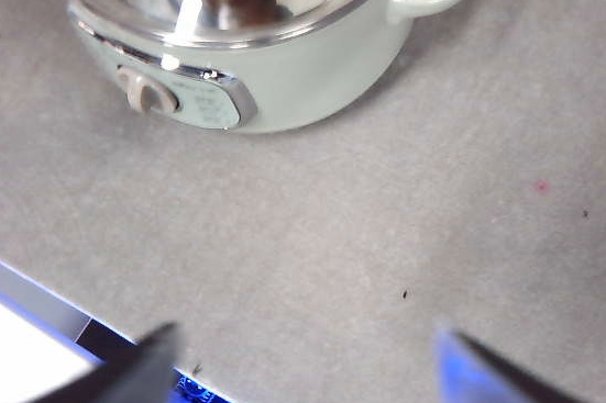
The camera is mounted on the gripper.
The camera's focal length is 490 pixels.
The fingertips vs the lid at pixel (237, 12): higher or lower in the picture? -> Lower.
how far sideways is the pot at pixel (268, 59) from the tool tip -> Left by 2.7 cm.
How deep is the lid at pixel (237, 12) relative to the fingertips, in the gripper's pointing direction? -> 27.2 cm.
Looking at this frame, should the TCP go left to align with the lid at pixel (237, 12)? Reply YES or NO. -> YES.
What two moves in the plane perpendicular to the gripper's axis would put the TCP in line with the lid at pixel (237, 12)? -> Left by 5.6 cm, up by 9.4 cm.
